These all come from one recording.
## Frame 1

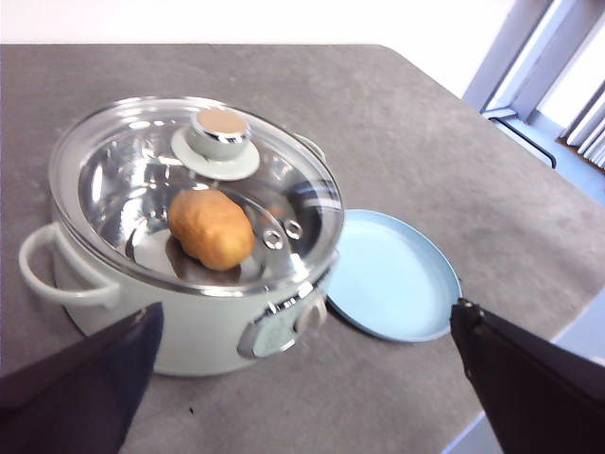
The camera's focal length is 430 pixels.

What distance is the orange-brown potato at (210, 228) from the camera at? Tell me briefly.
About 37.6 cm from the camera.
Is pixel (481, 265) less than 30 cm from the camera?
no
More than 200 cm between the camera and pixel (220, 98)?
no
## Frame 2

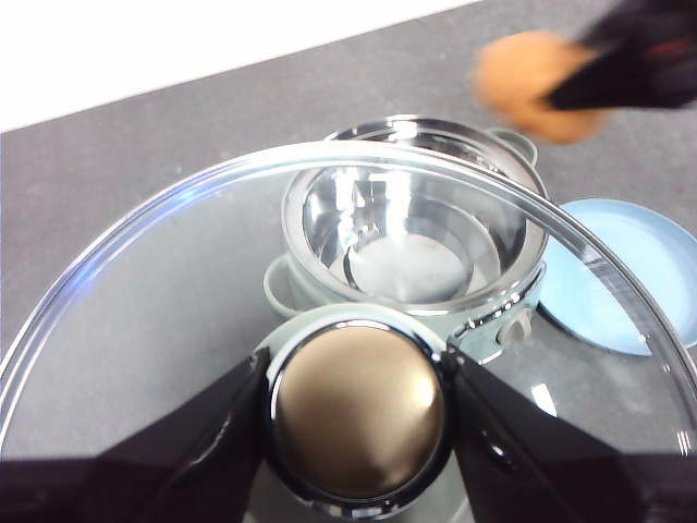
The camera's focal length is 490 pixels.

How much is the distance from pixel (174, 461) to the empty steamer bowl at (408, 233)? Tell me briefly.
Looks like 47.4 cm.
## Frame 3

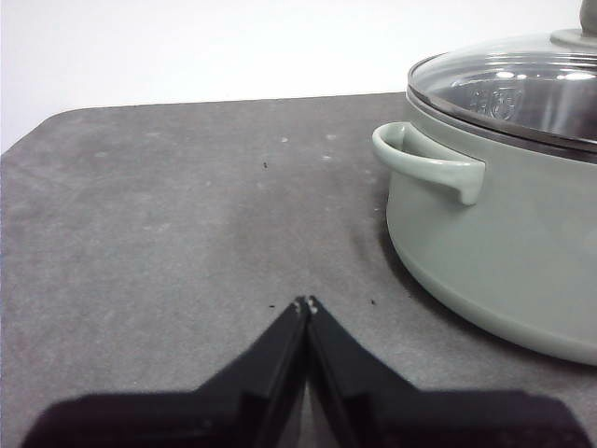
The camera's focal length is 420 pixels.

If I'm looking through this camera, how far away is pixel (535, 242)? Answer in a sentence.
Pixel (535, 242) sits about 21.2 cm away.
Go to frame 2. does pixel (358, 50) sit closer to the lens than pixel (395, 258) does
no
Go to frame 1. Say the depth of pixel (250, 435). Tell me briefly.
Somewhere near 36.5 cm.
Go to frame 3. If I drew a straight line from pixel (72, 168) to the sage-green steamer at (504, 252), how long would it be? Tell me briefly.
Just about 49.1 cm.
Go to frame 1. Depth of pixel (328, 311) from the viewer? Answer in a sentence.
It's roughly 47.9 cm from the lens.
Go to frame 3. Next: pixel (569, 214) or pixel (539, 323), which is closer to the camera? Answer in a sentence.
I'd say pixel (569, 214).
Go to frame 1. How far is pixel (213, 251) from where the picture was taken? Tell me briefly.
Close to 37.6 cm.
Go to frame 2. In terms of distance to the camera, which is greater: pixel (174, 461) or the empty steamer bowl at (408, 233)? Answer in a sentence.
I think the empty steamer bowl at (408, 233).
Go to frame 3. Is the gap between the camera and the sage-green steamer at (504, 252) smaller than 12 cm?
no
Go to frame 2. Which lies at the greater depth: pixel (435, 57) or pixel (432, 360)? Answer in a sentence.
Pixel (435, 57) lies farther out.
